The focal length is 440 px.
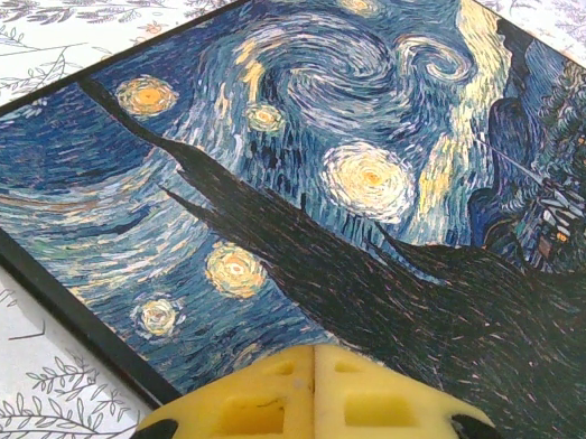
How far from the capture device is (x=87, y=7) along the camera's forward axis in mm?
278

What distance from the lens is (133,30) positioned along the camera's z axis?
276mm

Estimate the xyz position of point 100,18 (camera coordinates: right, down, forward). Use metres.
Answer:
(-0.122, -0.128, 0.275)

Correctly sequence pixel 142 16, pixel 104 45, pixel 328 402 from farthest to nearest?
1. pixel 142 16
2. pixel 104 45
3. pixel 328 402

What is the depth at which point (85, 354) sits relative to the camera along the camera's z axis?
16.9 centimetres

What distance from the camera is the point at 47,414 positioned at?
0.513 ft

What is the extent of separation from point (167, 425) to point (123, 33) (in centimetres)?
27.0

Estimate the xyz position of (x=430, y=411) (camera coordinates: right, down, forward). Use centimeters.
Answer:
(2.1, 2.9, 6.5)

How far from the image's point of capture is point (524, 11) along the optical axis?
439 millimetres

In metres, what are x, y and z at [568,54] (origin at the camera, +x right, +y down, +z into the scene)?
(0.269, -0.161, 0.410)

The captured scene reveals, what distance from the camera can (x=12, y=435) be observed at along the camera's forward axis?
0.496 ft

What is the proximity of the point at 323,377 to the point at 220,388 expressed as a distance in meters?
0.018

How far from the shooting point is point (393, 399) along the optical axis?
0.235 ft

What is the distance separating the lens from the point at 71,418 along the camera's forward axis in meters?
0.158

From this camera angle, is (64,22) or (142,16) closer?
(64,22)

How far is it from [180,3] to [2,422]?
26.8 centimetres

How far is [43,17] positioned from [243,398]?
0.283 m

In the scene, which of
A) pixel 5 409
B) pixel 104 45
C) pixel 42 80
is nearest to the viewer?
pixel 5 409

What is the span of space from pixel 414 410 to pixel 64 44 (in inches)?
10.87

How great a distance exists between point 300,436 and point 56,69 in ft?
0.827

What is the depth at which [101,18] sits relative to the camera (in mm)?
275

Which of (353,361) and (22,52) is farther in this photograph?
(22,52)

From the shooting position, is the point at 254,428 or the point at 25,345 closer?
the point at 254,428
